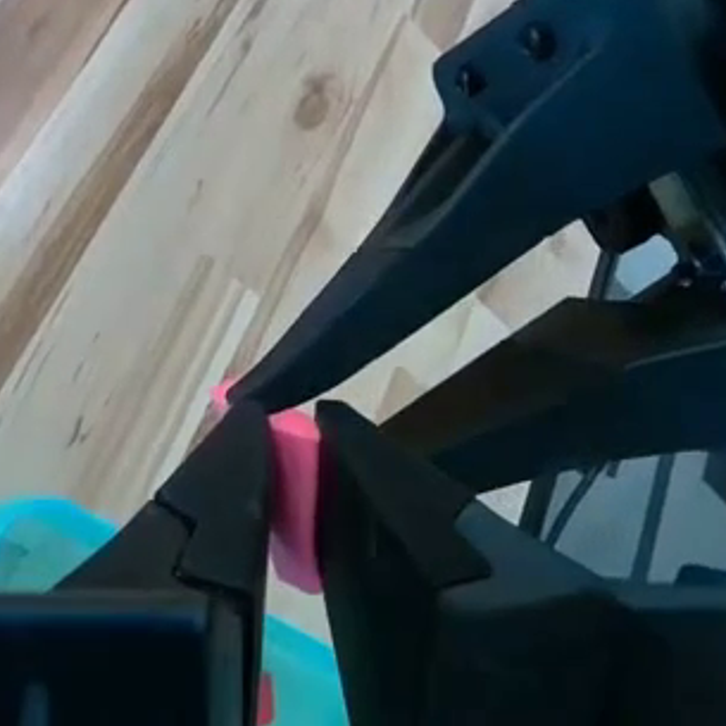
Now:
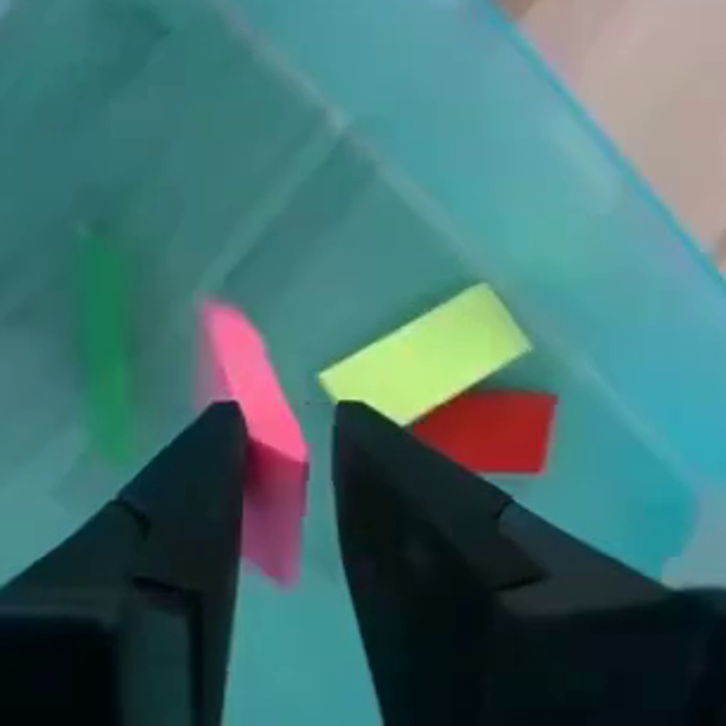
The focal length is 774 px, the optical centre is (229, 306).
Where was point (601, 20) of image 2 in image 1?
hidden
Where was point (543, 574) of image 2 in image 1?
on the gripper
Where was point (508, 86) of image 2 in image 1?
hidden
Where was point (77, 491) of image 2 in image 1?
out of view
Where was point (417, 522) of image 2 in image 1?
on the gripper
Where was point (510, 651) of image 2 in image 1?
on the gripper
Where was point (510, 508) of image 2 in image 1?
on the gripper
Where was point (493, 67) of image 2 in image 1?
hidden
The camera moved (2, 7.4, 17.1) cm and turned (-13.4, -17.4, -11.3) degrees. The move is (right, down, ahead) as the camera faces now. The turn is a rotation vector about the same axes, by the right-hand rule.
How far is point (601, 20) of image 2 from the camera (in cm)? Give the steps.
In image 1: hidden, so can't triangulate
Depth ≈ 19.2 cm
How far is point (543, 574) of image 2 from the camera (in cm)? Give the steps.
In image 1: it moves with the camera, so can't triangulate
Depth ≈ 6.1 cm
